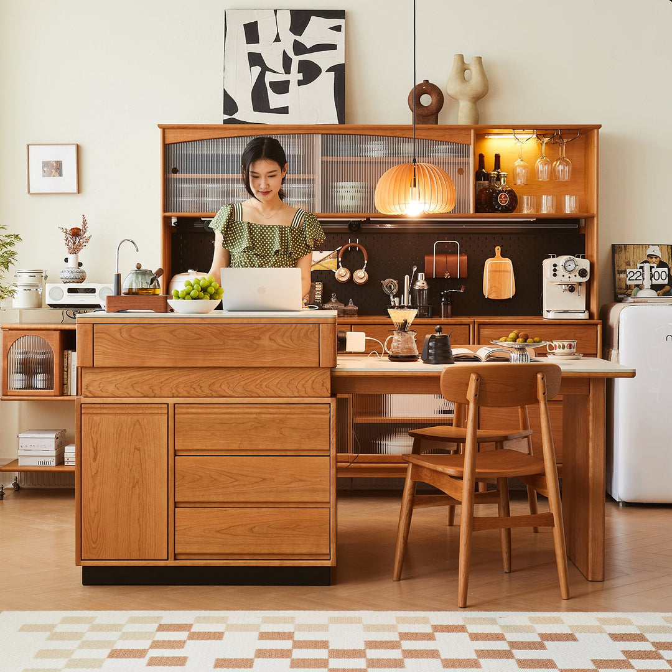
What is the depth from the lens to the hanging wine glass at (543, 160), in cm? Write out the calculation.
Edges: (543, 134), (542, 181)
Real size across the view ≈ 29.5 cm
Size in the image = sqrt((543 - 542)^2 + (181 - 134)^2) = 47 px
Focal length ≈ 760 px
Depth = focal length * real size / size in the image = 760 * 29.5 / 47 = 477.0 cm
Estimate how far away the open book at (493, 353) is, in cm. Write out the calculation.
Edges: (452, 354), (535, 353)
Real size across the view ≈ 33.3 cm
Size in the image = sqrt((535 - 452)^2 + (354 - 353)^2) = 83 px
Depth = focal length * real size / size in the image = 760 * 33.3 / 83 = 304.9 cm
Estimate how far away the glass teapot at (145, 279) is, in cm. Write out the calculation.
Edges: (122, 285), (160, 285)
Real size across the view ≈ 14.8 cm
Size in the image = 160 - 122 = 38 px
Depth = focal length * real size / size in the image = 760 * 14.8 / 38 = 296.0 cm
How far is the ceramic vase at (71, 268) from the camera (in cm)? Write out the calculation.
Edges: (72, 254), (72, 283)
Real size across the view ≈ 17.6 cm
Size in the image = 283 - 254 = 29 px
Depth = focal length * real size / size in the image = 760 * 17.6 / 29 = 461.2 cm
